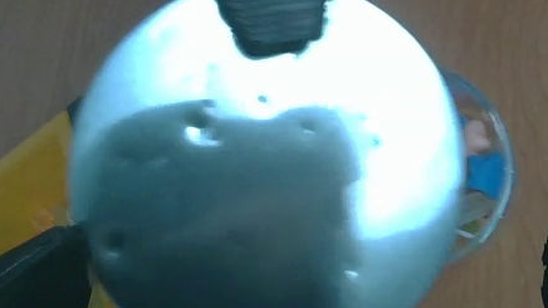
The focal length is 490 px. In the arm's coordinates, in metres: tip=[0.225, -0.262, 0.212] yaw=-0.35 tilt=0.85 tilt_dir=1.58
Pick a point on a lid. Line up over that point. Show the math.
Lid: pixel (263, 204)
Spot straight below the gripper: (321, 259)
Offset right in the picture ≈ -0.009 m
Offset up in the picture ≈ 0.010 m
Picture right, in the arm's axes = (cos(yaw), sin(yaw)) = (cos(-0.35), sin(-0.35)) = (0.939, -0.343)
Picture up, in the arm's axes = (-sin(yaw), cos(yaw)) = (0.343, 0.939)
Move = offset right × picture right + offset up × picture up = -0.009 × (0.939, -0.343) + 0.010 × (0.343, 0.939) = (-0.005, 0.012) m
New position = tip + move = (0.225, -0.262) + (-0.005, 0.012) = (0.220, -0.250) m
Distance to move = √((-0.005)² + 0.012²) = 0.013 m
Lined up to begin with (within 0.02 m)? 0.013 < 0.02, so yes
